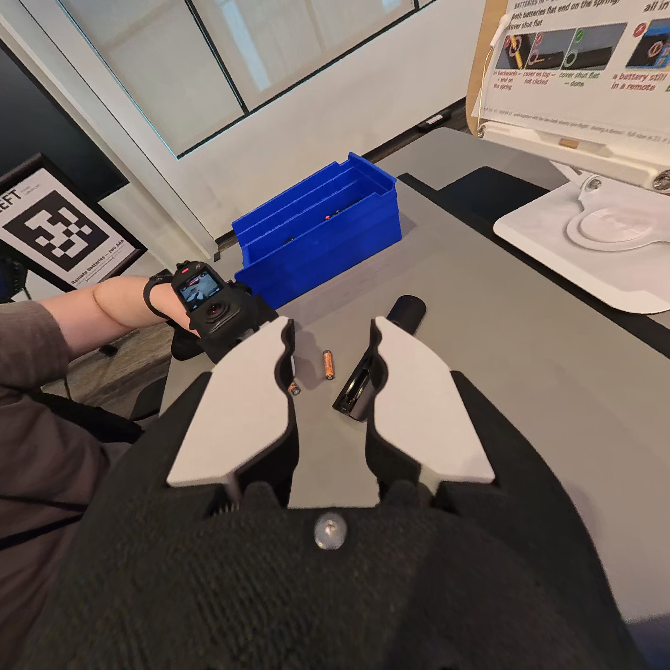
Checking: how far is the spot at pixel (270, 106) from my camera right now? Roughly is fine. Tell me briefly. Depth: 8ft.
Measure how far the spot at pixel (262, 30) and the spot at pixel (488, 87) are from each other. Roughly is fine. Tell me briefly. Roughly 9ft.
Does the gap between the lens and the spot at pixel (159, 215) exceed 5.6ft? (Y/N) Y
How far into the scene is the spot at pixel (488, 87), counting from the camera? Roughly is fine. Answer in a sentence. It's about 1ft away.
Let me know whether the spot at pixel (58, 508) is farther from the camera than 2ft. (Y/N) N
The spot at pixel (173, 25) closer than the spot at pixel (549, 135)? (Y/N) N
